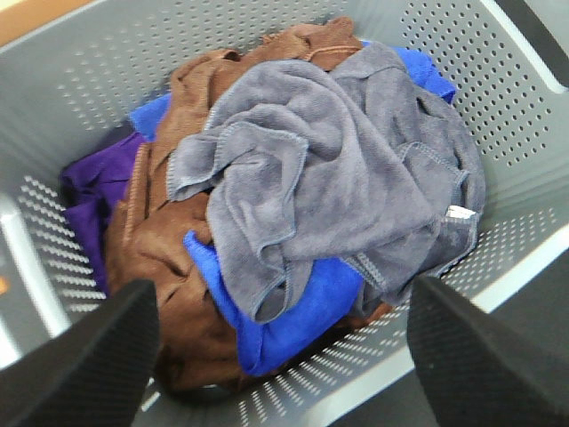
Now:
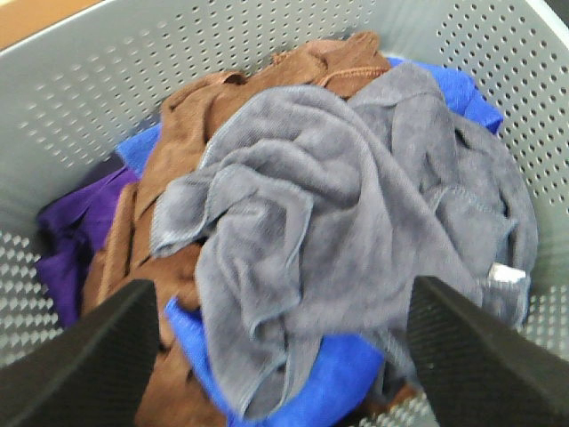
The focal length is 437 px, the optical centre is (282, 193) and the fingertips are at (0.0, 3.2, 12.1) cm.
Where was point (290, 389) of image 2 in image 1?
[289, 301]
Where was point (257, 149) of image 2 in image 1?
[255, 111]
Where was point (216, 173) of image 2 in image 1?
[221, 131]
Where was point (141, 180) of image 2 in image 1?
[155, 139]
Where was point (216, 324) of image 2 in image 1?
[227, 251]
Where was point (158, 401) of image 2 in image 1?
[180, 316]
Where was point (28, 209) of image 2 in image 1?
[55, 166]
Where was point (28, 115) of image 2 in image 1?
[65, 78]
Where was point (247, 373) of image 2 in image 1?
[255, 287]
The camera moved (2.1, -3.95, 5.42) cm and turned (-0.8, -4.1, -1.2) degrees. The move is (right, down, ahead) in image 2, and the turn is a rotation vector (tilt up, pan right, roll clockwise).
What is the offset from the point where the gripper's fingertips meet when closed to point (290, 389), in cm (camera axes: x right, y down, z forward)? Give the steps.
Same point in image 1: (289, 301)
Lens distortion: small
Corrected for the turn = (289, 301) rotated by (0.8, 4.1, 1.2) degrees = (318, 295)
Parallax in y = 295 − 389 = -94 px
Pixels from centre = 295 − 193 = 102 px
Depth = (focal length × move down − pixels from centre × move ahead) ÷ parallax = (437 × (-3.95) − 102 × 5.42) ÷ (-94) = (-1726.15 − 552.84) ÷ (-94) = -2278.99 ÷ (-94) = 24.2 cm
Right of the camera ≈ 0.4 cm
Down from the camera ≈ 10.7 cm
Offset = (right, down, depth) − fingertips = (0.4, 10.7, 24.2) − (0.0, 3.2, 12.1) = (0.4, 7.5, 12.1) cm
Would closing now pinch that exact spot? no
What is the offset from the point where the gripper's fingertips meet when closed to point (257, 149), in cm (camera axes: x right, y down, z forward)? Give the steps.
Same point in image 1: (255, 111)
Lens distortion: small
Corrected for the turn = (255, 111) rotated by (0.8, 4.1, 1.2) degrees = (288, 105)
Parallax in y = 105 − 149 = -44 px
Pixels from centre = 105 − 193 = -88 px
Depth = (focal length × move down − pixels from centre × move ahead) ÷ parallax = (437 × (-3.95) − (-88) × 5.42) ÷ (-44) = (-1726.15 − (-476.96)) ÷ (-44) = -1249.19 ÷ (-44) = 28.4 cm
Right of the camera = (x − centre x) × depth ÷ focal length = (257 − 282) × 28.4 ÷ 437 = -1.6 cm
Down from the camera = (y − centre y) × depth ÷ focal length = (149 − 193) × 28.4 ÷ 437 = -2.9 cm
Offset = (right, down, depth) − fingertips = (-1.6, -2.9, 28.4) − (0.0, 3.2, 12.1) = (-1.6, -6.1, 16.3) cm
Would closing now pinch that exact spot? no
